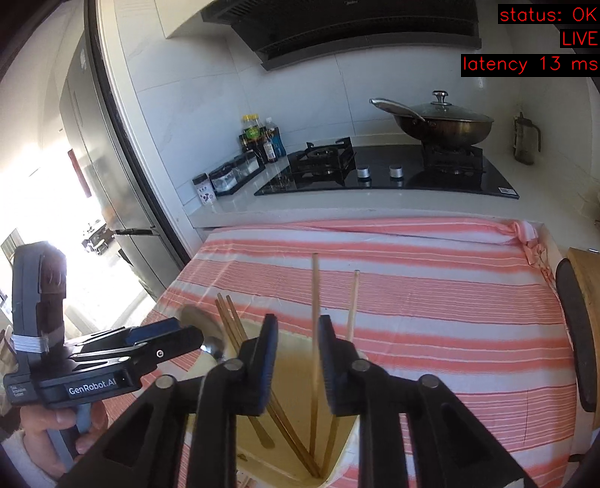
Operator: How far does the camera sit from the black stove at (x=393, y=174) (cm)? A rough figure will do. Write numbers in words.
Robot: Fifty-one centimetres
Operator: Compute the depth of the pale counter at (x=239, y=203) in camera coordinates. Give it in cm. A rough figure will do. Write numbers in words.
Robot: Sixty-eight centimetres
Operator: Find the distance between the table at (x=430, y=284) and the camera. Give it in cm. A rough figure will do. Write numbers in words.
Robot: Thirty-two centimetres
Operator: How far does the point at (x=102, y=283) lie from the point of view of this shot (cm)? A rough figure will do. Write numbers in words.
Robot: Two hundred ninety-four centimetres
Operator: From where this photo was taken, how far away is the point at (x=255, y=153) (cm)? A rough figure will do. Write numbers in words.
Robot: Ninety-one centimetres
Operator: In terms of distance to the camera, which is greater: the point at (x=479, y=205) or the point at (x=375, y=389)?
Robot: The point at (x=479, y=205)
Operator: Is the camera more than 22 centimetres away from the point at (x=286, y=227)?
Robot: Yes
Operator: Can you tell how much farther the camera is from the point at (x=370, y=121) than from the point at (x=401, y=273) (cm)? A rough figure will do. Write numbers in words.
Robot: Forty-three centimetres
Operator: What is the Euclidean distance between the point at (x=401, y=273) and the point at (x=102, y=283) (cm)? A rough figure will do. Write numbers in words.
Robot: Four hundred thirty-nine centimetres
